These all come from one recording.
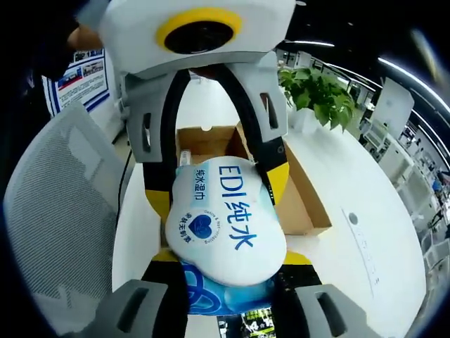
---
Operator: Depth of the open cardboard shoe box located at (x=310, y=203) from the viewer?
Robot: Somewhere near 30.5 centimetres.
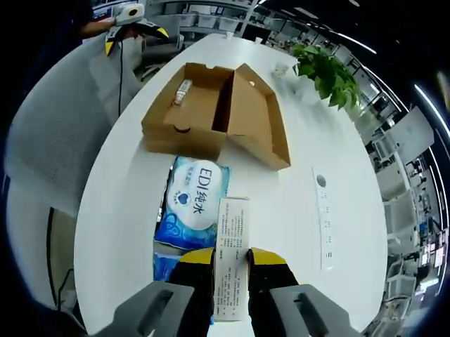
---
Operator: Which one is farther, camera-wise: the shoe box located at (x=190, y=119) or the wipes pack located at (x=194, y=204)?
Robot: The more distant is the shoe box.
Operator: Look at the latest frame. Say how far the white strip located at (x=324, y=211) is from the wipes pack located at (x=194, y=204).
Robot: roughly 33.8 centimetres
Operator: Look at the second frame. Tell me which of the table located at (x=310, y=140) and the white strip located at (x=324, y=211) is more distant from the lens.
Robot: The more distant is the table.
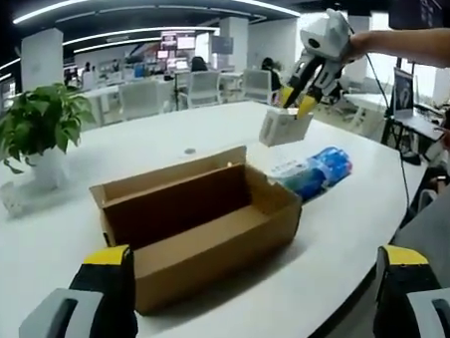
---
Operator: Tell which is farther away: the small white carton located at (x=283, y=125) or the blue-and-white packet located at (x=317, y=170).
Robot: It would be the blue-and-white packet.
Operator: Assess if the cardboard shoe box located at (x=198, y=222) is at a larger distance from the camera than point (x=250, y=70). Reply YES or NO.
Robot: NO
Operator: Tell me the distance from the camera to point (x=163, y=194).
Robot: Close to 35.0 centimetres.
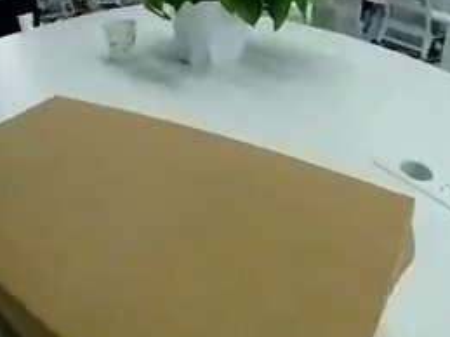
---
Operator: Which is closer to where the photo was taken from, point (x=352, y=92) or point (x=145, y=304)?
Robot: Point (x=145, y=304) is closer to the camera.
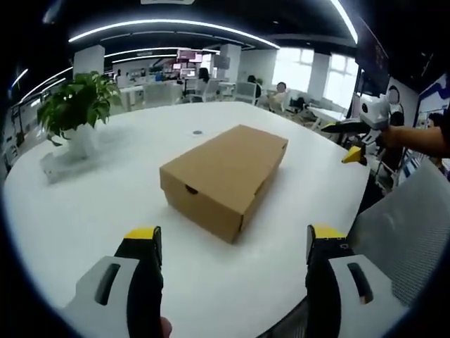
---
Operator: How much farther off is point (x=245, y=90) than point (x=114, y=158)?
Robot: 261.3 centimetres farther.
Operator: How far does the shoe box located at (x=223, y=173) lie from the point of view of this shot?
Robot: Its depth is about 23.5 centimetres.
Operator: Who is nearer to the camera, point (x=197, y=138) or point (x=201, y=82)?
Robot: Pretty sure it's point (x=197, y=138).
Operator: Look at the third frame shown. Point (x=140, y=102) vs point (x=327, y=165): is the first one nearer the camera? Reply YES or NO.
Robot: NO
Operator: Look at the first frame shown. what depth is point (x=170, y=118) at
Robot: Approximately 8.8 centimetres.
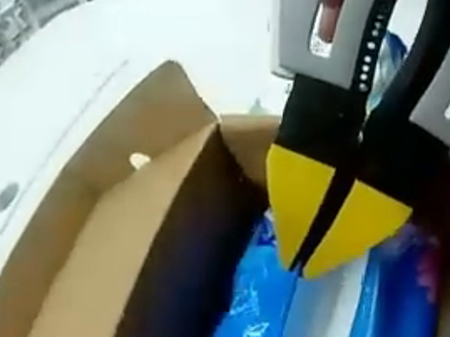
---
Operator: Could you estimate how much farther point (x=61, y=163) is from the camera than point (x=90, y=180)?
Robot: Just about 9.5 centimetres.
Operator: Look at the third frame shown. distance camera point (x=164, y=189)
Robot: Close to 34.8 centimetres.
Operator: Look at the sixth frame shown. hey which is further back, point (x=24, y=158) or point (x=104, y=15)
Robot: The farther one is point (x=104, y=15).
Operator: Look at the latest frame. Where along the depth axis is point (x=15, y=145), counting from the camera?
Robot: About 43.4 centimetres.
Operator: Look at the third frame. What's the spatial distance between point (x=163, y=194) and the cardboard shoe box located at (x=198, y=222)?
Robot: About 9.3 centimetres.
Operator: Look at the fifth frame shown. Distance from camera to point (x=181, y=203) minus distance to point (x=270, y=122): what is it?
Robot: About -60.1 centimetres.
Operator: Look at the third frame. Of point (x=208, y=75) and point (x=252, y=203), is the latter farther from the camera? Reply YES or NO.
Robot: NO
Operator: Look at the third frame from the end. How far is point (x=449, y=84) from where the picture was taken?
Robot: Point (x=449, y=84) sits about 71.0 centimetres away.
